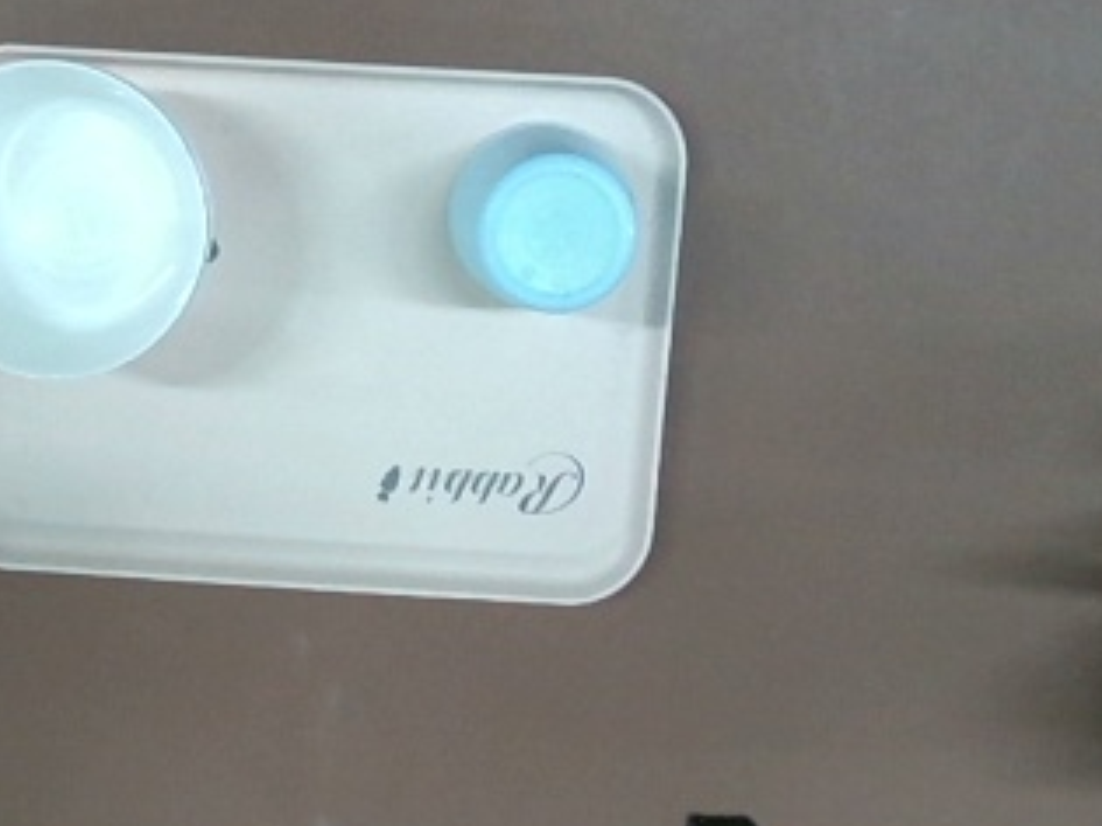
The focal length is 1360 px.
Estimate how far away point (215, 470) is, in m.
0.583
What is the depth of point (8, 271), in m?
0.550
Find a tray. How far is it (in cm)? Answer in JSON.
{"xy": [344, 425], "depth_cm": 57.8}
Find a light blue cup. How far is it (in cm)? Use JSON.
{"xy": [540, 197], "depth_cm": 47.4}
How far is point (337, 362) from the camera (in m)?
0.574
